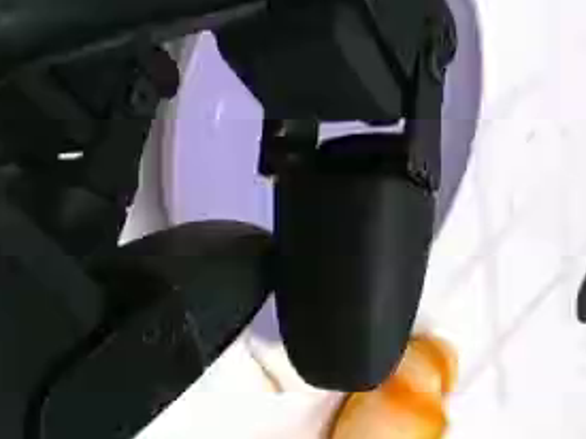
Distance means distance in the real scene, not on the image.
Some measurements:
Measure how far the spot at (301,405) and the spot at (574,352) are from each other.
31.6 cm.
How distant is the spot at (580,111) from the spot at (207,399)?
33.5 cm.
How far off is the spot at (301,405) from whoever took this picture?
43.0 cm.
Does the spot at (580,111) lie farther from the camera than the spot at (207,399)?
Yes.
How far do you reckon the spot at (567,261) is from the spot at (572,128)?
10.4 cm.
